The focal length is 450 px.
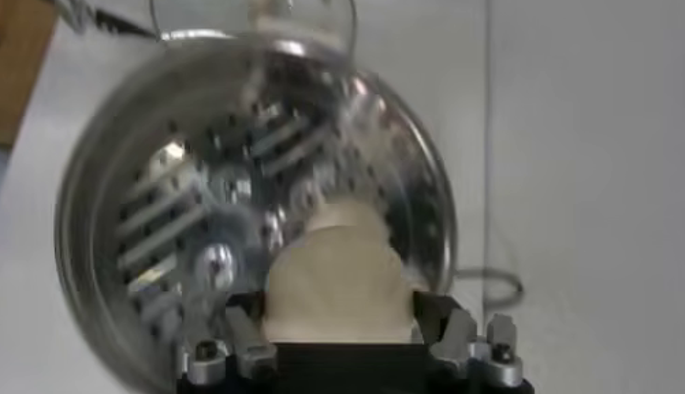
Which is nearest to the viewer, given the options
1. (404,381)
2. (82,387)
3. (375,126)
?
(404,381)

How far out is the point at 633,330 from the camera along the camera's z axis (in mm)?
468

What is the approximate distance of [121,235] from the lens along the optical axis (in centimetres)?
36.7

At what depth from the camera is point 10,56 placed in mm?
1227

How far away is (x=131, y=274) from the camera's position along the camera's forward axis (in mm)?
370

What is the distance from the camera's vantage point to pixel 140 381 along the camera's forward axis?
0.315 meters

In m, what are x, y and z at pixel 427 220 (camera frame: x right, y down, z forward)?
(0.069, 0.020, 0.376)

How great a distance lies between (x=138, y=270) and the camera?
0.374 meters

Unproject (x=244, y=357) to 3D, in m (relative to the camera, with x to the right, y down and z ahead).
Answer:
(-0.033, 0.053, 0.146)

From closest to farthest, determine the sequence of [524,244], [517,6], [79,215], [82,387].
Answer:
[79,215], [82,387], [524,244], [517,6]

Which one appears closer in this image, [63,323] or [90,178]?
[90,178]

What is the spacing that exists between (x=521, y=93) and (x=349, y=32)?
0.254m

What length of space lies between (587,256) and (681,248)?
8.5 cm

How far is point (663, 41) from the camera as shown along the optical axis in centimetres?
46.9

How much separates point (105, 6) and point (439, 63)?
470 millimetres

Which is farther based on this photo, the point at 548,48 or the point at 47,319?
the point at 548,48

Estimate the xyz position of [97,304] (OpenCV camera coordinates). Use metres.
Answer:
(-0.184, 0.081, 0.325)

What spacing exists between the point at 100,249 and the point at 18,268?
0.199 m

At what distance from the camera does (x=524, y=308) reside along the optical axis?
20.84 inches

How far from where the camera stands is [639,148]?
0.489m

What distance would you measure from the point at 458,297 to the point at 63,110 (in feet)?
1.774

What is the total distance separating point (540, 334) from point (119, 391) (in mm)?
455

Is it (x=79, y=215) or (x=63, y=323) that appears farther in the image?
(x=63, y=323)
